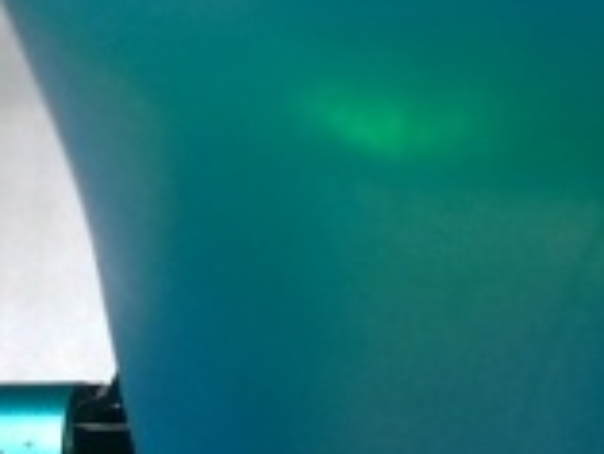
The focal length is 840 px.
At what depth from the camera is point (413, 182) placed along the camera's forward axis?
44 millimetres

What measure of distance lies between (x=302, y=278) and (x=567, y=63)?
0.061 ft

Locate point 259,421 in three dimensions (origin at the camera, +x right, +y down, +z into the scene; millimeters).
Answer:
(-3, 13, 56)

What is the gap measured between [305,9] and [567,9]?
0.040 ft

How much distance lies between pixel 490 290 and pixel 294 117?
0.015 metres

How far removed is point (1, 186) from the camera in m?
0.363

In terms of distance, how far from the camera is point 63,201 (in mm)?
356

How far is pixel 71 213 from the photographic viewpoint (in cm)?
35.0

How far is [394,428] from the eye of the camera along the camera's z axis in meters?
0.054

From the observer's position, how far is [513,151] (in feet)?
0.141

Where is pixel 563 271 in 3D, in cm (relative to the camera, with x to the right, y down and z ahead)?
(1.4, 0.3, 4.6)

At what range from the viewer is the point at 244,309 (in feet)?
0.169

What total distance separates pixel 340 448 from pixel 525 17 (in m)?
0.030

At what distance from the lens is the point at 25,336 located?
298 mm

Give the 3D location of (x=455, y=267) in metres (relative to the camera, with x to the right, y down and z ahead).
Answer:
(0.009, 0.002, 0.047)

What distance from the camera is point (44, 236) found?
339 mm

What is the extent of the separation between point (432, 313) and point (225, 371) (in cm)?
1.5
